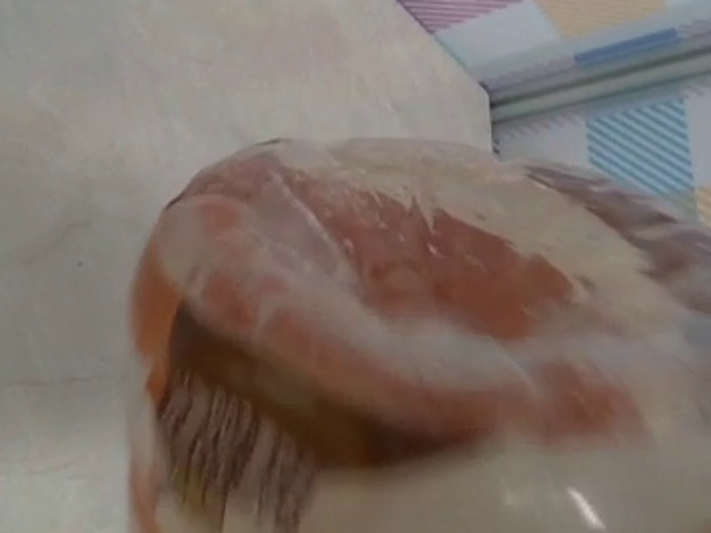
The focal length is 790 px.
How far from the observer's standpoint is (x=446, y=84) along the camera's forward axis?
707 millimetres

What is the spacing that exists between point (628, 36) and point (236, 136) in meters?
0.49

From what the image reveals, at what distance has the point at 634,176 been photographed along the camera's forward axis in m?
0.81

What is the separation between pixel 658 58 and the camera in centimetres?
78.3

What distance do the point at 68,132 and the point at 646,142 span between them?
643 mm

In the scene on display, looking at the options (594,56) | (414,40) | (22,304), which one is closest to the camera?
(22,304)

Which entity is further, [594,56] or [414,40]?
[594,56]

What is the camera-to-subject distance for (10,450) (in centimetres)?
25.6

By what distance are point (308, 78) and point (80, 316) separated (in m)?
0.25

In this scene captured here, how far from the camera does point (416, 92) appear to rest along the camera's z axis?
64.0cm

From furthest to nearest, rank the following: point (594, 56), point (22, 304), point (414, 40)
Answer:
point (594, 56) → point (414, 40) → point (22, 304)

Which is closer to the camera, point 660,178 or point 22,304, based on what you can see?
point 22,304

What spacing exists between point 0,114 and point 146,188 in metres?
0.08

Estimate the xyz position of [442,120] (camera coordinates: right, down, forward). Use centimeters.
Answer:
(7.1, -12.3, 68.4)

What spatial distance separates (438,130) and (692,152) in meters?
0.27

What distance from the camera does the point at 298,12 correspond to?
1.590 feet

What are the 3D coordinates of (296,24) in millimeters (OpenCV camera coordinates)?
(-37, -147, 480)

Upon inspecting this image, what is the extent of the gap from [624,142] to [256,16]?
0.49 metres

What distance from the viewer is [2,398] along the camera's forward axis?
0.26 meters

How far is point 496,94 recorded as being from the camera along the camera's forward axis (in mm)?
850

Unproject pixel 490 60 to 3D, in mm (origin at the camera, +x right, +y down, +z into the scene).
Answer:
(126, -197, 784)

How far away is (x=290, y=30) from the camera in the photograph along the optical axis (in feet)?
1.55
